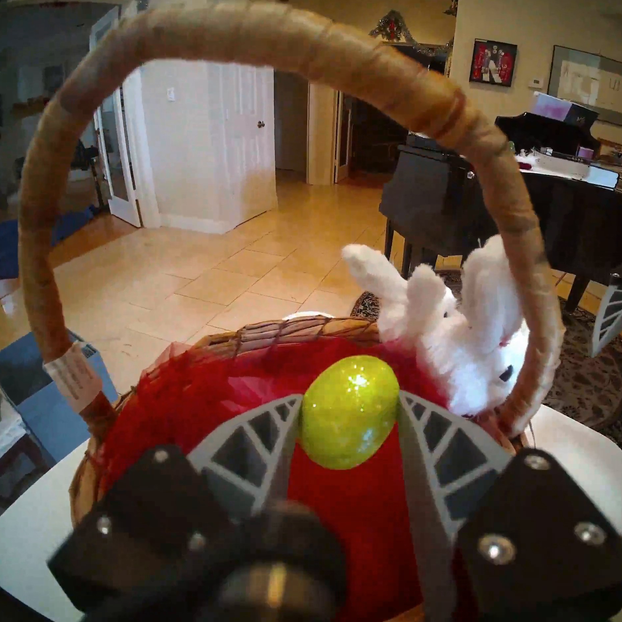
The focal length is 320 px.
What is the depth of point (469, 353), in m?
0.162
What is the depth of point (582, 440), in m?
0.307
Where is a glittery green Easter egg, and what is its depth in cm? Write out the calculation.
Pixel: (349, 411)
Opposite edges: (345, 469), (353, 356)
Span in pixels = sqrt((353 - 345)^2 + (469 - 356)^2) = 113 px
Real span: about 4.2 cm
Distance from the camera = focal length * real span / span in pixels = 320 * 4.2 / 113 = 11.9 cm
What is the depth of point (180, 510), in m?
0.060
